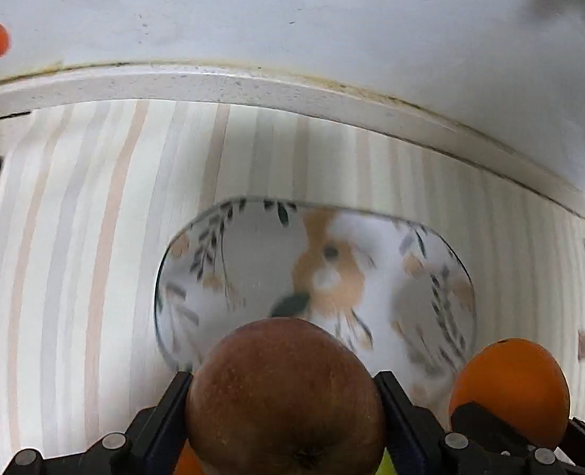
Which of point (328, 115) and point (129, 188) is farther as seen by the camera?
point (328, 115)

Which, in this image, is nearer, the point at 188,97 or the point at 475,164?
the point at 188,97

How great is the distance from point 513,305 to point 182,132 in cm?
41.5

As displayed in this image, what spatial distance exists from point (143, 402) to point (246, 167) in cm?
22.0

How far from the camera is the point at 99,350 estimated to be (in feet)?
0.701

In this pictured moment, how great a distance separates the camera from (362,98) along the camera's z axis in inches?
11.67

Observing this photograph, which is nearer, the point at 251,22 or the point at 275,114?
the point at 251,22

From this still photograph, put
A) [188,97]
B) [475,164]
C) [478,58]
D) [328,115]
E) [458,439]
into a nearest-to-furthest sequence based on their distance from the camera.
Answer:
1. [458,439]
2. [478,58]
3. [188,97]
4. [328,115]
5. [475,164]

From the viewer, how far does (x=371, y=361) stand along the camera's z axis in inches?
10.07

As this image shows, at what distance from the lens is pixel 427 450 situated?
6.3 cm

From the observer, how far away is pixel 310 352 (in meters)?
0.083

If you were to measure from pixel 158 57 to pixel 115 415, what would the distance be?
1.029 ft

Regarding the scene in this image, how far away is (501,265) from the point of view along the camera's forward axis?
336mm

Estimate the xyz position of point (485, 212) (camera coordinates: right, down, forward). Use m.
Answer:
(0.237, -0.039, 0.351)

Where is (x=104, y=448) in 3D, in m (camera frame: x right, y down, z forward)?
(-0.045, 0.048, 0.055)

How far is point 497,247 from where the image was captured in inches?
13.44

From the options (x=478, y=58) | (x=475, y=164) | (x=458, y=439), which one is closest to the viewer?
(x=458, y=439)

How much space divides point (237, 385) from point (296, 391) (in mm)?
15

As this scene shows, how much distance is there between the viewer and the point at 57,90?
24.5 cm

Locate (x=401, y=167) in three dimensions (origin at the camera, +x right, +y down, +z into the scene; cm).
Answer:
(11.8, -7.9, 33.4)

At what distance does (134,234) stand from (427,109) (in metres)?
0.314

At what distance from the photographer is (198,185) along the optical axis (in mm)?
274

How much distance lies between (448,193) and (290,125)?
190 mm
